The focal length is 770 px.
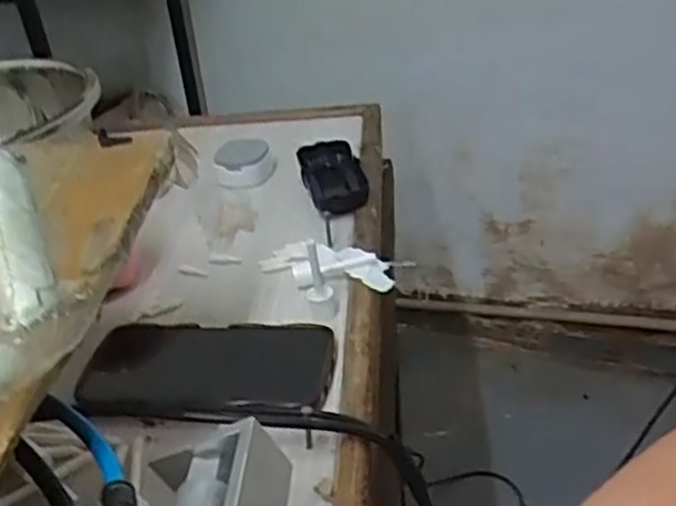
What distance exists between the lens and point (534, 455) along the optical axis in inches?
54.64

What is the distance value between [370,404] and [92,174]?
8.65 inches

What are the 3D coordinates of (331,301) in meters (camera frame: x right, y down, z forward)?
(-0.005, 0.035, 0.562)

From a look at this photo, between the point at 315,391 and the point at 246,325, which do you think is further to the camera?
the point at 246,325

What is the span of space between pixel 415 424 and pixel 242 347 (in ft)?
3.208

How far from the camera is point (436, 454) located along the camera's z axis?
138.5 centimetres

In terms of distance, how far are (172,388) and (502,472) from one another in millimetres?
976

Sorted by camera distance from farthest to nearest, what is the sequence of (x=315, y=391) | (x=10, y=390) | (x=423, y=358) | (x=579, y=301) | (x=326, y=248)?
(x=423, y=358), (x=579, y=301), (x=326, y=248), (x=315, y=391), (x=10, y=390)

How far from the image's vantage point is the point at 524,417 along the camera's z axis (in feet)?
4.678

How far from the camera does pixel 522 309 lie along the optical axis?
1609 millimetres

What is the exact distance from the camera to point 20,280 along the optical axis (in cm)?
34.3

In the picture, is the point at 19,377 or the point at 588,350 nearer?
the point at 19,377

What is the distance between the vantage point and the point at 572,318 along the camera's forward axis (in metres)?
1.557

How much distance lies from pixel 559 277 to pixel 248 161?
3.084ft

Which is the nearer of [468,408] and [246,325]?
[246,325]

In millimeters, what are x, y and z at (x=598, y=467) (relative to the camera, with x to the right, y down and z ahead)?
(461, 382, 1372)

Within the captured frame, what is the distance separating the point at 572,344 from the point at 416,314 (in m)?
0.334

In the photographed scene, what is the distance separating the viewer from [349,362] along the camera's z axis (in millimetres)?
512

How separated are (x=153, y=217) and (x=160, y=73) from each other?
0.961m

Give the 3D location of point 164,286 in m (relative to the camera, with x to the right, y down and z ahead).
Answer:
(-0.142, 0.028, 0.622)

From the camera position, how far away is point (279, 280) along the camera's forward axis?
61.7 cm

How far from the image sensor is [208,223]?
0.687 meters

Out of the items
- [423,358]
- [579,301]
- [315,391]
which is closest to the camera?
[315,391]
